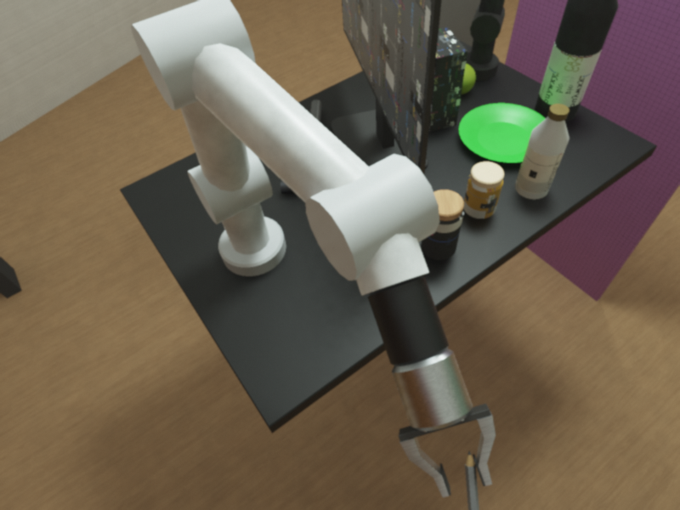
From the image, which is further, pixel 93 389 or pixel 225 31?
pixel 93 389

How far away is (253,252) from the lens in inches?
32.42

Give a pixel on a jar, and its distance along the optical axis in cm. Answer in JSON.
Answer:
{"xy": [447, 226], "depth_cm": 75.0}

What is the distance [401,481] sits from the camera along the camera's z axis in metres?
1.476

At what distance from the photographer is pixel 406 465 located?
1.504 metres

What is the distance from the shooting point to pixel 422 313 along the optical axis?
428 millimetres

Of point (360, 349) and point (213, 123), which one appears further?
point (360, 349)

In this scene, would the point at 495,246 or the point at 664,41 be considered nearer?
the point at 495,246

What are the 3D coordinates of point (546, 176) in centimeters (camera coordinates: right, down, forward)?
(37.5, -14.3, 85.3)

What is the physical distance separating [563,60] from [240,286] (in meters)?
0.762

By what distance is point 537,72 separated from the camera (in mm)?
1493

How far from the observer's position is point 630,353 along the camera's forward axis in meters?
1.672

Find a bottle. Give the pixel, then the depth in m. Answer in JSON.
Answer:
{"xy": [543, 154], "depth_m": 0.815}

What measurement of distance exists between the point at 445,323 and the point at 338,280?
1.078 meters

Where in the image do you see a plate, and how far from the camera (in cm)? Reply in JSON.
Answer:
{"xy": [499, 131], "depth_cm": 101.8}

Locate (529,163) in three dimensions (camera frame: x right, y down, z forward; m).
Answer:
(0.342, -0.165, 0.847)

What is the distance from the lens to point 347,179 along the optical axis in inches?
17.23

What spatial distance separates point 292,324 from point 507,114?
0.670m

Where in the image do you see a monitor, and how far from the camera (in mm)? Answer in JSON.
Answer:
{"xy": [393, 76], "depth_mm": 764}

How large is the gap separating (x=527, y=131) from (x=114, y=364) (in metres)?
1.635

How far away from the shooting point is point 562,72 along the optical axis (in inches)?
37.08
